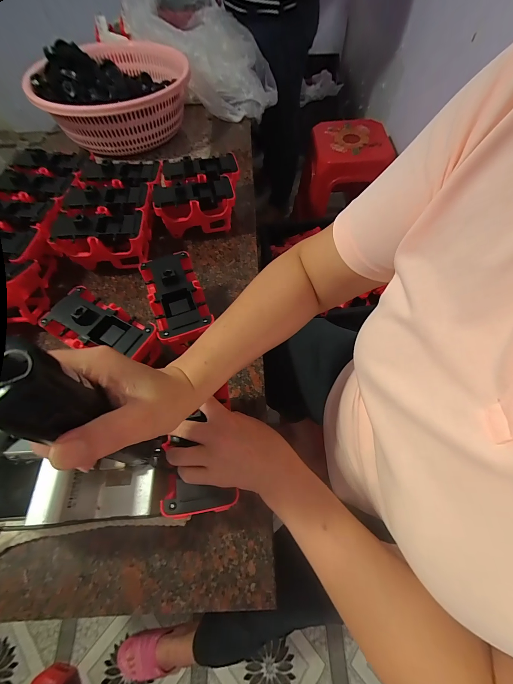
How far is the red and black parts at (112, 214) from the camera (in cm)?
54.7
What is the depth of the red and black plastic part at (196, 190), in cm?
57.3
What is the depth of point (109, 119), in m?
0.644
